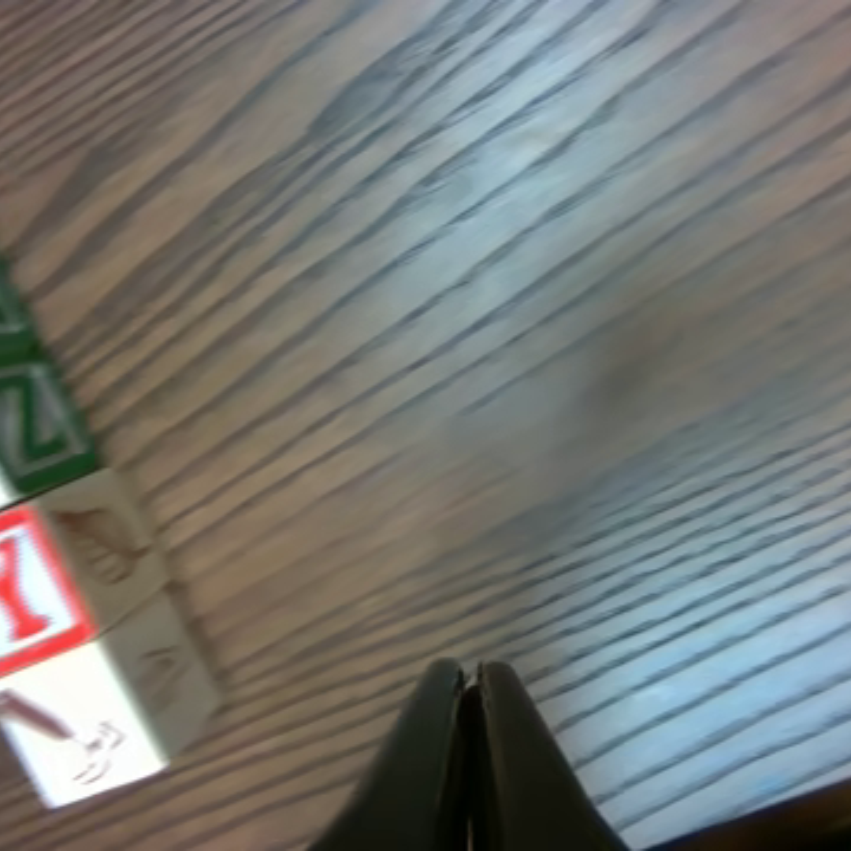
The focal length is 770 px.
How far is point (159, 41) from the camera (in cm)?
15.7
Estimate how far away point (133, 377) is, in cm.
17.1
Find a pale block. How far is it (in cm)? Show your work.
Pixel: (102, 710)
Edges: (77, 648), (144, 775)
Apparent size = √((144 − 77)² + (775 − 648)²) = 144 px
True size ≈ 3.0 cm
Depth = focal length × true size ÷ apparent size = 770 × 3.0 ÷ 144 = 16.0 cm
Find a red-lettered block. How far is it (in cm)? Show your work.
Pixel: (50, 568)
Edges: (14, 508), (77, 646)
Apparent size = √((77 − 14)² + (646 − 508)²) = 152 px
True size ≈ 3.0 cm
Depth = focal length × true size ÷ apparent size = 770 × 3.0 ÷ 152 = 15.2 cm
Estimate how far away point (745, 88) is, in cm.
14.3
